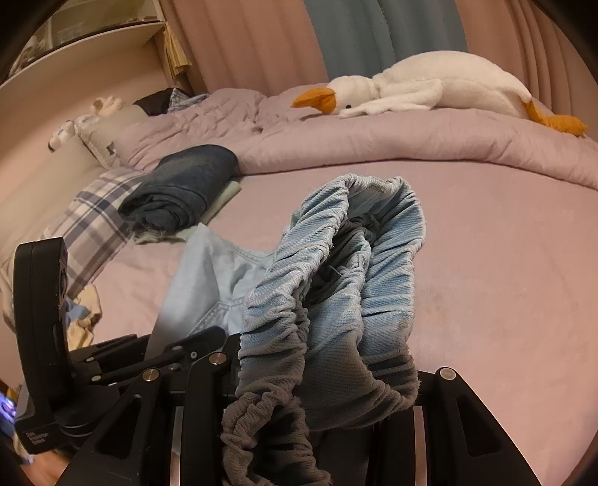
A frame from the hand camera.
Tell me how far into the scene the spot at column 271, row 149 sits, measured from the camera.
A: 459 millimetres
B: 293 millimetres
Answer: A
Work out how far the bunched elastic waistband at column 336, row 280 is from the camera's viewpoint.
A: 39 millimetres
B: 18 millimetres
C: 184 millimetres
D: 85 millimetres
Answer: D
closer to camera: the spot at column 466, row 222 or the spot at column 444, row 307?
A: the spot at column 444, row 307
B: the spot at column 466, row 222
Answer: A
What is the Euclidean distance between the spot at column 475, row 303 and the bunched elastic waistband at column 336, row 280?
A: 1417 millimetres
B: 311 millimetres
C: 146 millimetres
D: 664 millimetres
Answer: C
From the camera, how far is the spot at column 353, row 422?
A: 173 millimetres
B: 121 millimetres
C: 84 millimetres
D: 59 millimetres
Answer: D
